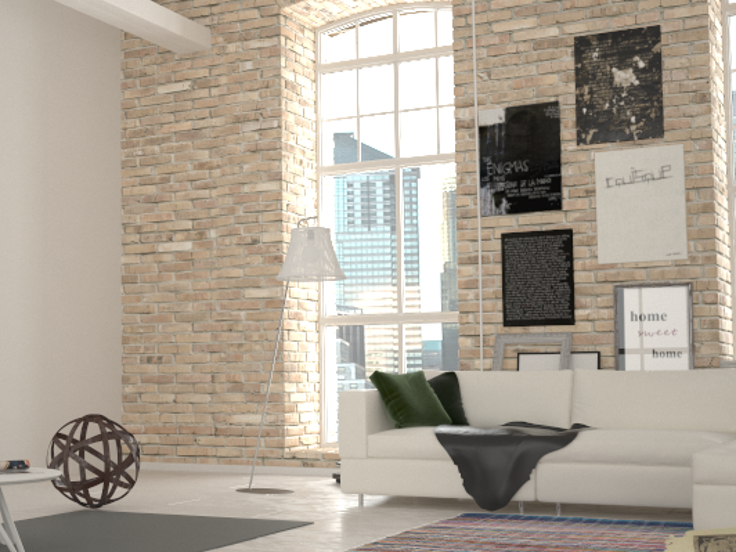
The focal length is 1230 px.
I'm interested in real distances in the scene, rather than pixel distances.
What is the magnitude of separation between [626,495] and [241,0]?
5.47m

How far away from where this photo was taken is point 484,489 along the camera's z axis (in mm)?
6847

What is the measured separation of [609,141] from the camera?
8885 mm

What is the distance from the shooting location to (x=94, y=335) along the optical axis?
10.0m

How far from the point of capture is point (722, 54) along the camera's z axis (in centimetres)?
929

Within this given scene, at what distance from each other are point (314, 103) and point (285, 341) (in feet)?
6.94

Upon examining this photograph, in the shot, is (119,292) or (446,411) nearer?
(446,411)

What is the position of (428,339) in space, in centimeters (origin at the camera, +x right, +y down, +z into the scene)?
(47, 51, 1005)

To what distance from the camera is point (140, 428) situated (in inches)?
403

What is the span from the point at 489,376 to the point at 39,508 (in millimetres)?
2851

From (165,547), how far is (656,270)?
4.59 meters

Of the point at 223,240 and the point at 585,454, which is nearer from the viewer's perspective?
the point at 585,454

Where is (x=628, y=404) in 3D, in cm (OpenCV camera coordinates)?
(148, 74, 735)

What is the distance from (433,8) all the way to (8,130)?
11.7 feet

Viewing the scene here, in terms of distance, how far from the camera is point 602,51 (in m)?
8.95

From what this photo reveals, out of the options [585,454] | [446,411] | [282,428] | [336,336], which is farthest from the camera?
[336,336]

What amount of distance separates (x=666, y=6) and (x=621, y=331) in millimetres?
2248

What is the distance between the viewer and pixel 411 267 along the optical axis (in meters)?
10.1

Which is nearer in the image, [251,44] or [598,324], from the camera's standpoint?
[598,324]

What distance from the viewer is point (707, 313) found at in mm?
8562

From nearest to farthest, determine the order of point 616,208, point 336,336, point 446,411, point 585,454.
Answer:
point 585,454 < point 446,411 < point 616,208 < point 336,336

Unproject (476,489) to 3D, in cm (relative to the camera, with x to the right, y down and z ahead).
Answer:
(58, 117, 686)

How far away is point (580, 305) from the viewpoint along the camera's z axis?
889 cm
